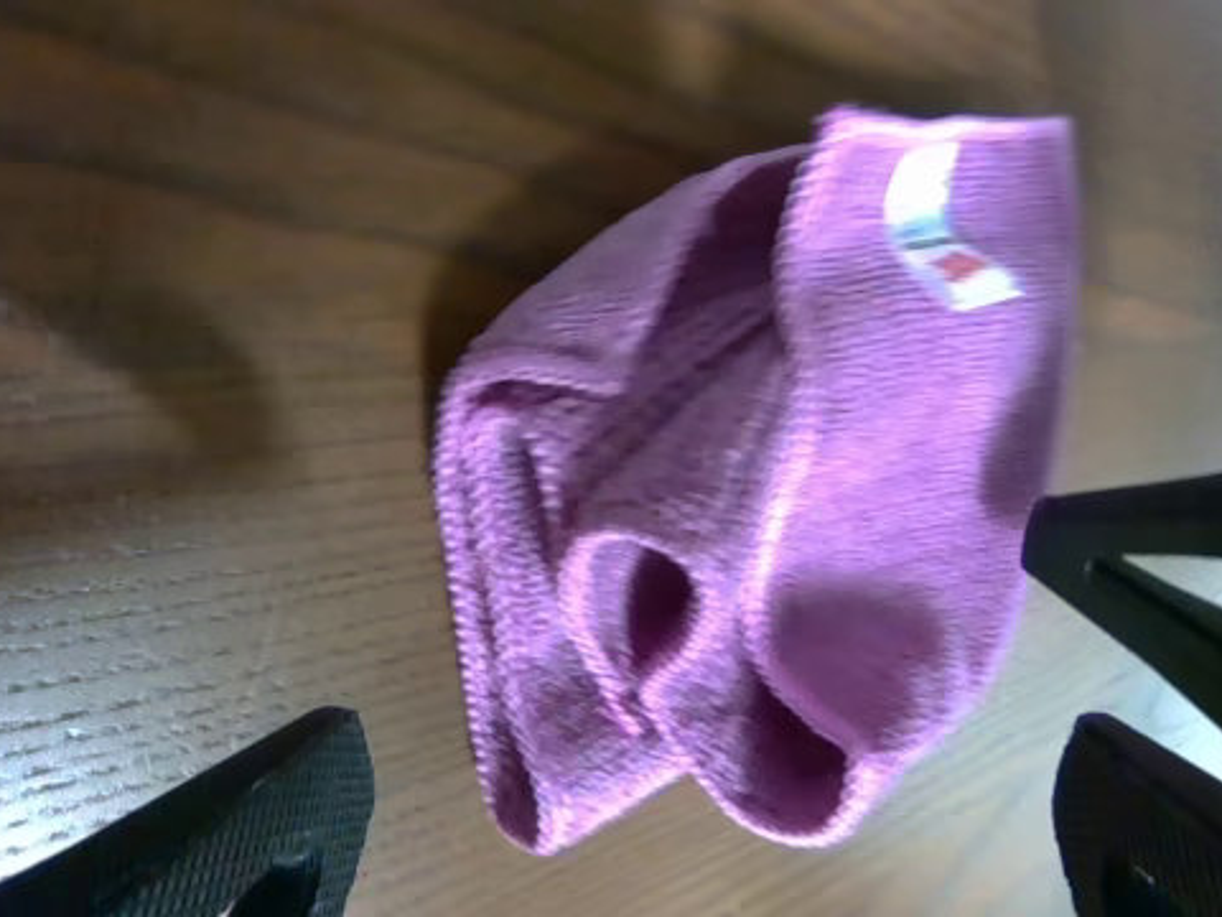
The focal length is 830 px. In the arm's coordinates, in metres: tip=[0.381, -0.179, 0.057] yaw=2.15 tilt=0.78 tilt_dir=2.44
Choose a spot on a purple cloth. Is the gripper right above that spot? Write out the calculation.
Purple cloth: at (742, 444)
Spot straight below the gripper: (445, 588)
Error right in the image ≈ 0.033 m
Error up in the image ≈ 0.026 m
Image right, in the arm's axes = (cos(yaw), sin(yaw)) = (cos(2.15), sin(2.15)) = (-0.547, 0.837)
Image up, in the arm's axes = (-sin(yaw), cos(yaw)) = (-0.837, -0.547)
Move = error right * image right + error up * image up = 0.033 * (-0.547, 0.837) + 0.026 * (-0.837, -0.547) = (-0.040, 0.013) m
New position = tip + move = (0.381, -0.179) + (-0.040, 0.013) = (0.341, -0.166) m
Length of the move = sqrt((-0.040)^2 + 0.013^2) = 0.042 m
Lined up (within 0.02 m)? 0.042 >= 0.02, so no
